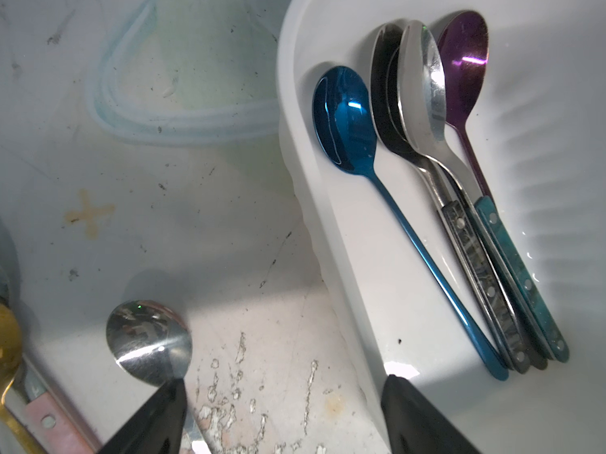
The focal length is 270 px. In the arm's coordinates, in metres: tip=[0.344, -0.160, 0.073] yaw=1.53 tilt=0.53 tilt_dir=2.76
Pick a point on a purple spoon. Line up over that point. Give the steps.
Purple spoon: at (463, 42)
Going straight down, the gripper lands at: (265, 320)
Gap right in the picture ≈ 0.103 m
Gap up in the picture ≈ 0.143 m
Picture right, in the arm's axes = (cos(yaw), sin(yaw)) = (cos(1.53), sin(1.53)) = (0.041, 0.999)
Picture up, in the arm's axes = (-sin(yaw), cos(yaw)) = (-0.999, 0.041)
Move = gap right × picture right + gap up × picture up = 0.103 × (0.041, 0.999) + 0.143 × (-0.999, 0.041) = (-0.139, 0.109) m
New position = tip + move = (0.344, -0.160) + (-0.139, 0.109) = (0.205, -0.051) m
Length of the move = √((-0.139)² + 0.109²) = 0.177 m
Lined up already (within 0.02 m)? 0.177 ≥ 0.02, so no
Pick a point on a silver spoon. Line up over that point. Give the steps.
Silver spoon: at (148, 337)
Going straight down, the gripper lands at: (265, 320)
Gap right in the picture ≈ -0.056 m
Gap up in the picture ≈ 0.003 m
Picture right, in the arm's axes = (cos(yaw), sin(yaw)) = (cos(1.53), sin(1.53)) = (0.041, 0.999)
Picture up, in the arm's axes = (-sin(yaw), cos(yaw)) = (-0.999, 0.041)
Move = gap right × picture right + gap up × picture up = -0.056 × (0.041, 0.999) + 0.003 × (-0.999, 0.041) = (-0.005, -0.056) m
New position = tip + move = (0.344, -0.160) + (-0.005, -0.056) = (0.339, -0.216) m
Length of the move = √((-0.005)² + (-0.056)²) = 0.056 m
Lined up already (within 0.02 m)? 0.056 ≥ 0.02, so no
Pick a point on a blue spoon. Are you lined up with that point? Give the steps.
Blue spoon: at (342, 101)
Going straight down, the gripper lands at: (265, 320)
Gap right in the picture ≈ 0.035 m
Gap up in the picture ≈ 0.109 m
Picture right, in the arm's axes = (cos(yaw), sin(yaw)) = (cos(1.53), sin(1.53)) = (0.041, 0.999)
Picture up, in the arm's axes = (-sin(yaw), cos(yaw)) = (-0.999, 0.041)
Move = gap right × picture right + gap up × picture up = 0.035 × (0.041, 0.999) + 0.109 × (-0.999, 0.041) = (-0.107, 0.039) m
New position = tip + move = (0.344, -0.160) + (-0.107, 0.039) = (0.237, -0.121) m
Length of the move = √((-0.107)² + 0.039²) = 0.114 m
Lined up (within 0.02 m)? 0.114 ≥ 0.02, so no
